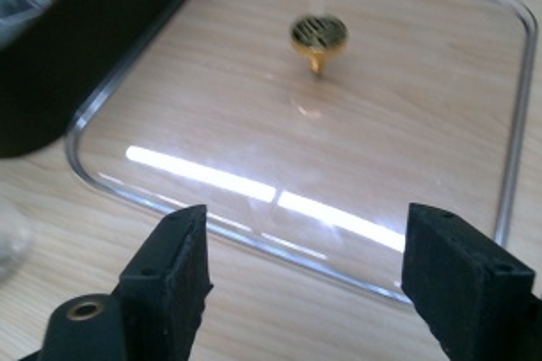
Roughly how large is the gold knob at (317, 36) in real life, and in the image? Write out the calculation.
True size ~ 3.0 cm
Edges: (302, 54), (335, 17)
Apparent size = sqrt((335 - 302)**2 + (54 - 17)**2) = 50 px
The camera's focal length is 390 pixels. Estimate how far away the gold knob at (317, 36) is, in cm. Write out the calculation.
Depth = focal length * true size / apparent size = 390 * 3.0 / 50 = 23.4 cm
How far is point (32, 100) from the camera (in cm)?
21.2
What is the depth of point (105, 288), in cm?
19.0
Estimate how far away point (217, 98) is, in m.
0.248
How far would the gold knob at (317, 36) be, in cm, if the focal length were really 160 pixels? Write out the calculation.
Depth = focal length * true size / apparent size = 160 * 3.0 / 50 = 9.6 cm
